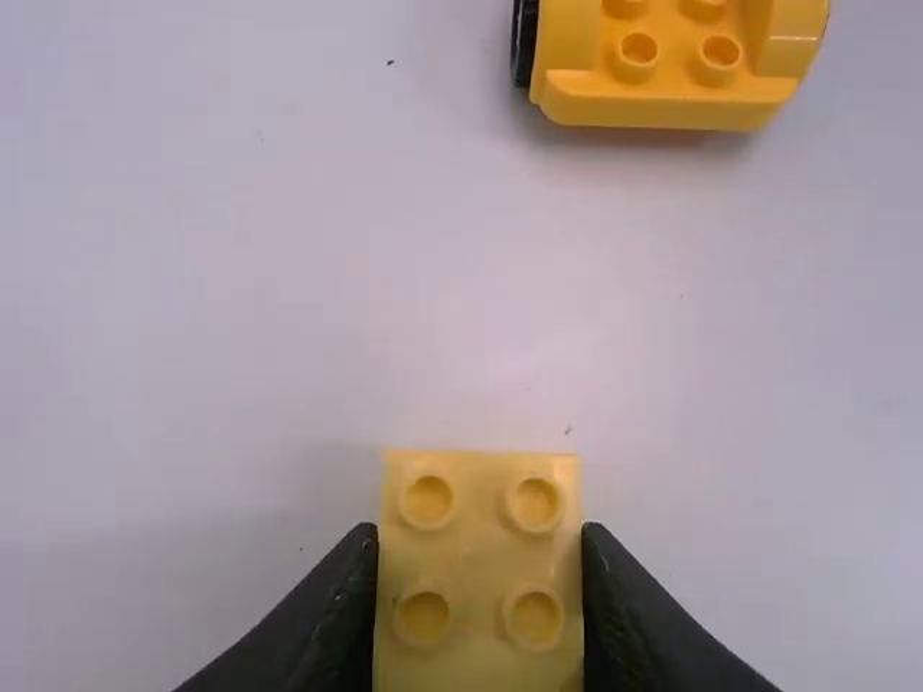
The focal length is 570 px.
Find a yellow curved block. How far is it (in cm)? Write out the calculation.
Position in the image: (620, 64)
Edge pixels: (534, 65), (809, 65)
Size in the image = 809 − 534 = 275 px
True size ≈ 5.4 cm
Distance from the camera = focal length × true size / size in the image = 570 × 5.4 / 275 = 11.2 cm
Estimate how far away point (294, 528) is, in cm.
10.5
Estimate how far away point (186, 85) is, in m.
0.13
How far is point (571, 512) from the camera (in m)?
0.09
